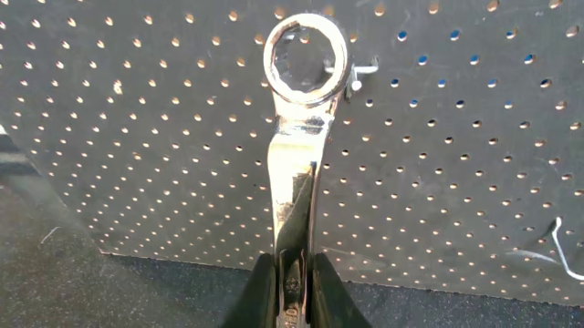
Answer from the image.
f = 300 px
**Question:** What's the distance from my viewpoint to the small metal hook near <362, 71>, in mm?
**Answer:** roughly 167 mm

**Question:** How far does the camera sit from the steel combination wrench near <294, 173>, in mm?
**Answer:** roughly 78 mm

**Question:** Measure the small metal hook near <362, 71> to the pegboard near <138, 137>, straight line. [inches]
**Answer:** roughly 7 in

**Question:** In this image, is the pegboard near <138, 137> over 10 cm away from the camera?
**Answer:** yep

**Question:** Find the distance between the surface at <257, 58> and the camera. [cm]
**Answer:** roughly 17 cm

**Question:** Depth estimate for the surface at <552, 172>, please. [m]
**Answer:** roughly 0.19 m

